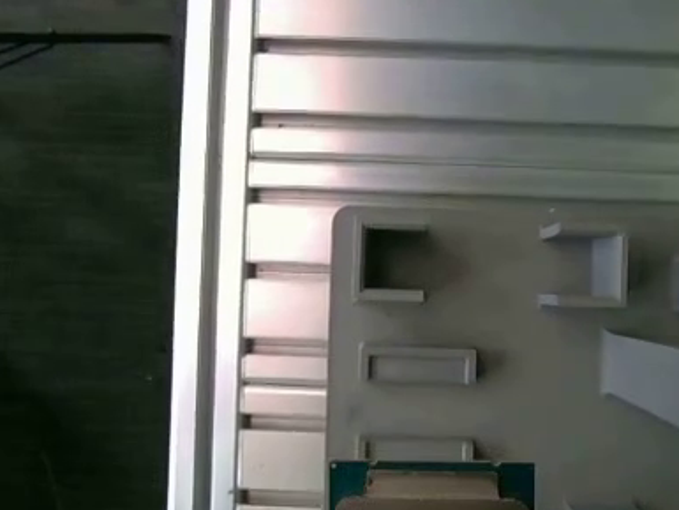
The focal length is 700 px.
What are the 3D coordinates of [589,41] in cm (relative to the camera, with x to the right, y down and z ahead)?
(13.3, -11.3, 36.4)

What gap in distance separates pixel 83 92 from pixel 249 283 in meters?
1.02

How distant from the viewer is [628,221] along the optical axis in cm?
35.4

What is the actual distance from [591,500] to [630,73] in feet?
0.74

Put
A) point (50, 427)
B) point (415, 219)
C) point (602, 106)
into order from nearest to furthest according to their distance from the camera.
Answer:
1. point (415, 219)
2. point (602, 106)
3. point (50, 427)

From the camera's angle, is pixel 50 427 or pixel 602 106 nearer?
pixel 602 106

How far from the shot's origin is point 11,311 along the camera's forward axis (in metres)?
1.26

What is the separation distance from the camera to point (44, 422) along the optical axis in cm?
124.3

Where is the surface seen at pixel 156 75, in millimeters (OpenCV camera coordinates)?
(-319, -315, 1258)

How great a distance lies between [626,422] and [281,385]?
181 mm

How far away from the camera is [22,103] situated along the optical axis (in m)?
1.28

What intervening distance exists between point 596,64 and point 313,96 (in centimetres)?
15.2

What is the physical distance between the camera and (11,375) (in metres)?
1.25

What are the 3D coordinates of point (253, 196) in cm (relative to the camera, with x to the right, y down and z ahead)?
(-4.6, -3.1, 38.1)

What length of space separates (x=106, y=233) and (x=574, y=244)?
3.418 ft

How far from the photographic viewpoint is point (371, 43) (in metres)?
0.38

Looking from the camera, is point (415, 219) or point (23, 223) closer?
point (415, 219)

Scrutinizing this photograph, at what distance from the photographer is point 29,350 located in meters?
1.25

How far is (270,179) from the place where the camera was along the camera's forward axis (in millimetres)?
376

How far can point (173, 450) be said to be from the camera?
37.4 centimetres

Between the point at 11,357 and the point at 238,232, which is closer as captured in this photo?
the point at 238,232

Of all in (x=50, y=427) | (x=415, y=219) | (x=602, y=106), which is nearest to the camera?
(x=415, y=219)
